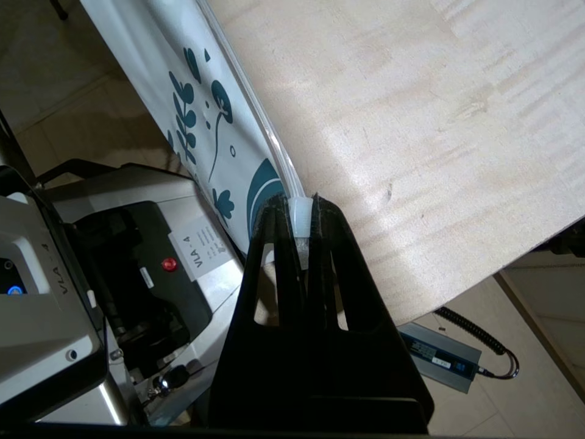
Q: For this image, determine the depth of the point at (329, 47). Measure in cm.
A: The depth is 24.3 cm.
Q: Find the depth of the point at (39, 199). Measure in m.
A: Looks like 0.442 m.
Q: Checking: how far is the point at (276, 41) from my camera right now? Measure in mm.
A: The depth is 244 mm.
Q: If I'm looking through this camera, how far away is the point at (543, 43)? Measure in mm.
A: Approximately 245 mm.
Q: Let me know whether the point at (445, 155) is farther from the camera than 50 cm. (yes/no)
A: No.
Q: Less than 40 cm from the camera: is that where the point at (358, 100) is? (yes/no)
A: Yes.
